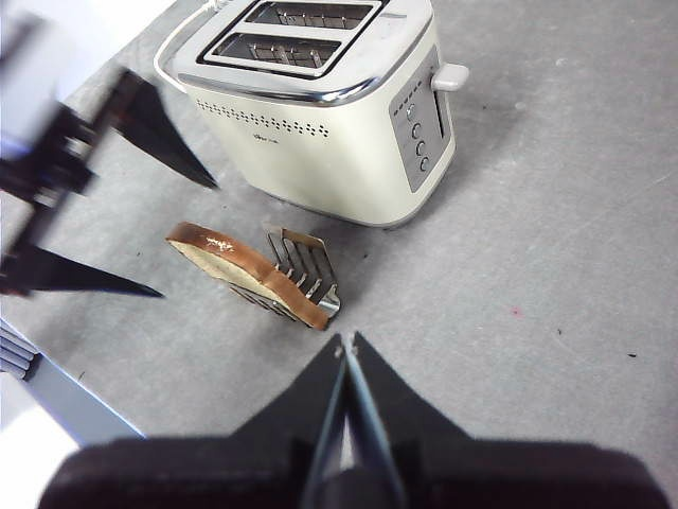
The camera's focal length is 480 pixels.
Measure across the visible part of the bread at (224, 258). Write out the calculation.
True size ≈ 13.8 cm
Edges: (172, 231), (317, 305)
Size in the image = √((317 - 172)² + (305 - 231)²) = 163 px
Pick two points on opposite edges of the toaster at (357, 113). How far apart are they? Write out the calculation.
True size ≈ 24.6 cm
Edges: (202, 113), (449, 113)
Size in the image = 449 - 202 = 247 px
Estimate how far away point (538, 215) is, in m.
0.457
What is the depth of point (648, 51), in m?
0.538
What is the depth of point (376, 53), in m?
0.372
